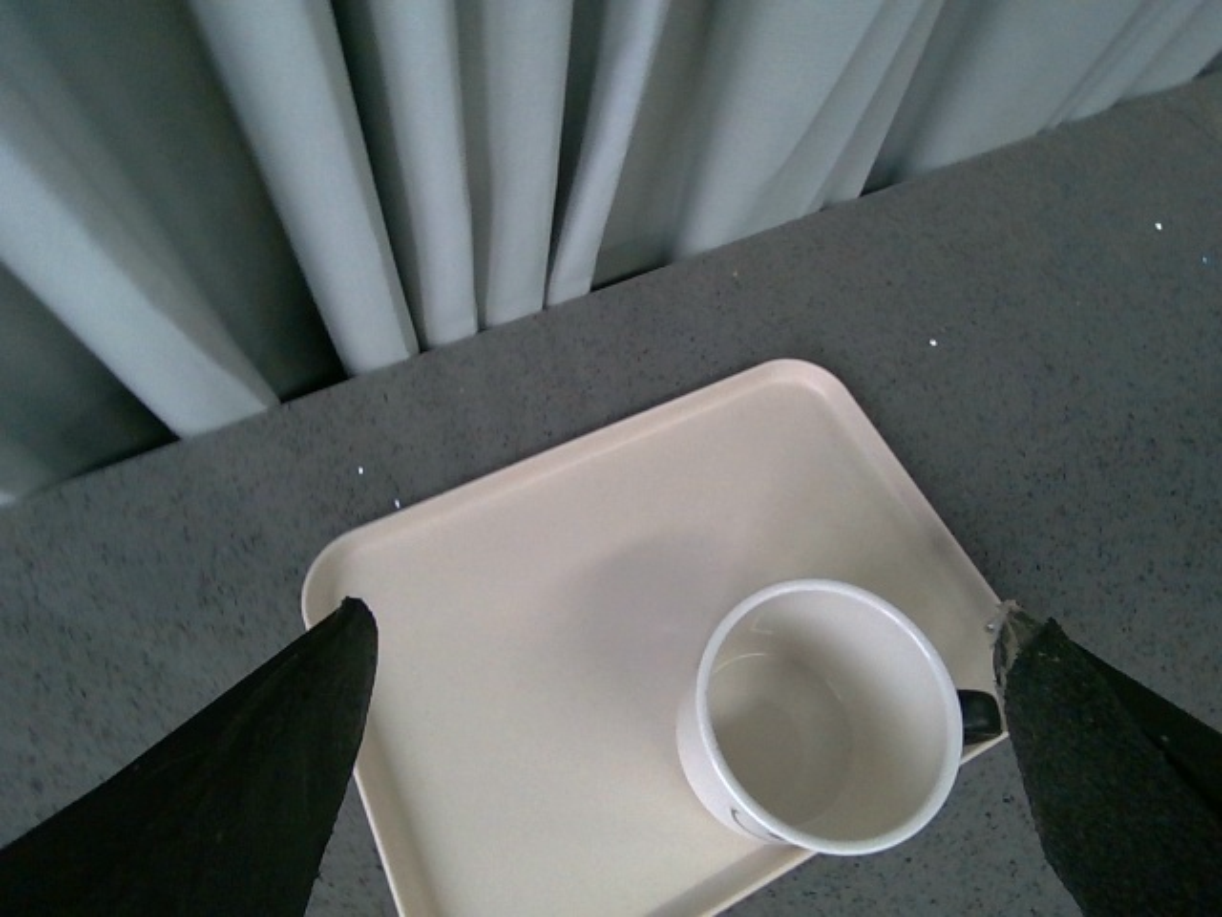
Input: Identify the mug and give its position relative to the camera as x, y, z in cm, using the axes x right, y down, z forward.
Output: 9.7, 11.3, 34.7
